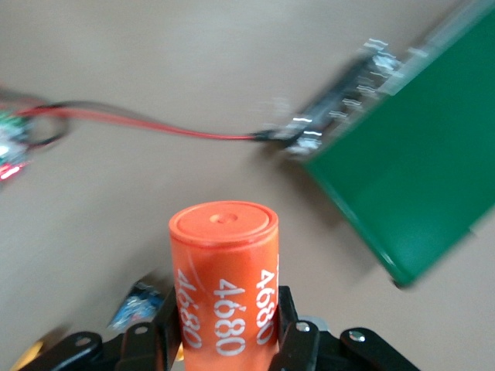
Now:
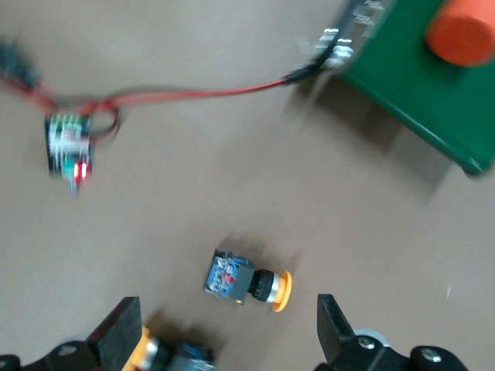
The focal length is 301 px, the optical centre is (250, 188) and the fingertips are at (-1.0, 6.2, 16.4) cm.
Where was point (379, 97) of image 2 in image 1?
[333, 193]
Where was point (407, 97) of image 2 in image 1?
[358, 200]
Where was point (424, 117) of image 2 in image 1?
[365, 218]
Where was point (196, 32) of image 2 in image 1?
[174, 62]
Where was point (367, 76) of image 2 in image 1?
[327, 172]
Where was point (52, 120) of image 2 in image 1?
out of view
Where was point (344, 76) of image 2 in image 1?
[307, 164]
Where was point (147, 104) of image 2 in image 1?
[101, 123]
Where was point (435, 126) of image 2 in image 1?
[371, 226]
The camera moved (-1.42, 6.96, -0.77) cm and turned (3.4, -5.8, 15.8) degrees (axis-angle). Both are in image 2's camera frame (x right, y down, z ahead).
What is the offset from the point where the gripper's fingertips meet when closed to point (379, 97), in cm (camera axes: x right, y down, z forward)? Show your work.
Same point in image 1: (333, 193)
Lens distortion: small
Corrected for the turn = (333, 193) rotated by (-3.4, 5.8, -15.8) degrees = (367, 183)
Shift in y = 183 - 97 = 86 px
Pixels from centre = 183 - 188 = -5 px
Depth = (focal length * move down - pixels from centre * move ahead) / shift = (301 * 6.96 - (-5) * (-0.77)) / 86 = (2094.96 - 3.85) / 86 = 2091.11 / 86 = 24.3 cm
Right of the camera ≈ 10.5 cm
Down from the camera ≈ -7.5 cm
From the fingertips = (right, down, depth) - fingertips = (10.5, -7.5, 24.3) - (-1.0, 6.2, 16.4) = (11.5, -13.7, 7.9) cm
Is that point where the fingertips would close? no
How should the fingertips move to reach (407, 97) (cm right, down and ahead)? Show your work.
Same point in image 1: (358, 200)
Lens distortion: small
Corrected for the turn = (358, 200) rotated by (-3.4, 5.8, -15.8) degrees = (395, 183)
Shift in y = 183 - 97 = 86 px
Pixels from centre = 183 - 188 = -5 px
Depth = (focal length * move down - pixels from centre * move ahead) / shift = (301 * 6.96 - (-5) * (-0.77)) / 86 = (2094.96 - 3.85) / 86 = 2091.11 / 86 = 24.3 cm
Right of the camera ≈ 12.9 cm
Down from the camera ≈ -7.5 cm
From the fingertips = (right, down, depth) - fingertips = (12.9, -7.5, 24.3) - (-1.0, 6.2, 16.4) = (13.9, -13.7, 7.9) cm
Is that point where the fingertips would close? no
